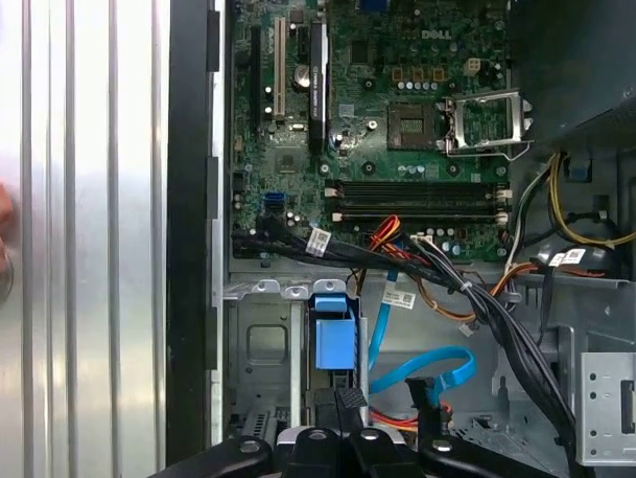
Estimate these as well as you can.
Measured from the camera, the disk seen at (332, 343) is 22.1 centimetres away.
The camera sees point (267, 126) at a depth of 36.5 centimetres.
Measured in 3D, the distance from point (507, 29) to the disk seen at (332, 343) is 33.4 centimetres.
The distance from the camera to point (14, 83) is 37.7 centimetres.
